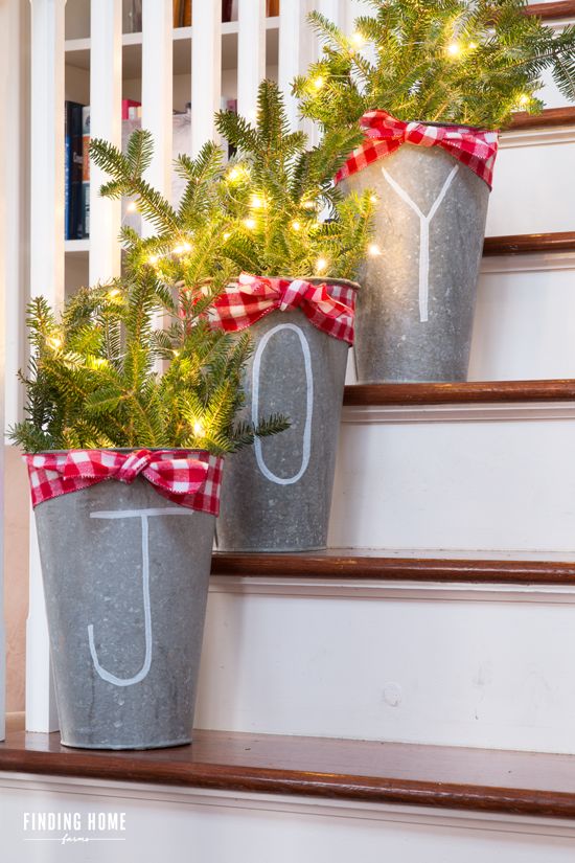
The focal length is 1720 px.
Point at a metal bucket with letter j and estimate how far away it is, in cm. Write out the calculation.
Position in the image: (124, 594)
Endpoints: (120, 452), (129, 747)
Apparent size = √((129 − 120)² + (747 − 452)²) = 295 px
True size ≈ 27.5 cm
Depth = focal length × true size ÷ apparent size = 1720 × 27.5 ÷ 295 = 160.3 cm
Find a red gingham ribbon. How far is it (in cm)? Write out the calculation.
Position in the image: (156, 469)
Endpoints: (28, 469), (221, 477)
Apparent size = √((221 − 28)² + (477 − 469)²) = 193 px
True size ≈ 17.9 cm
Depth = focal length × true size ÷ apparent size = 1720 × 17.9 ÷ 193 = 159.5 cm
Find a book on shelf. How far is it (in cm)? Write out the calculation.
Position in the image: (73, 171)
Endpoints: (72, 101), (73, 239)
Apparent size = √((73 − 72)² + (239 − 101)²) = 138 px
True size ≈ 24.3 cm
Depth = focal length × true size ÷ apparent size = 1720 × 24.3 ÷ 138 = 302.9 cm
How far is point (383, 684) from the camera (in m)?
1.66
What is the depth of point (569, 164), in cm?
215.4
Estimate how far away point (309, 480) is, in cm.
181.0
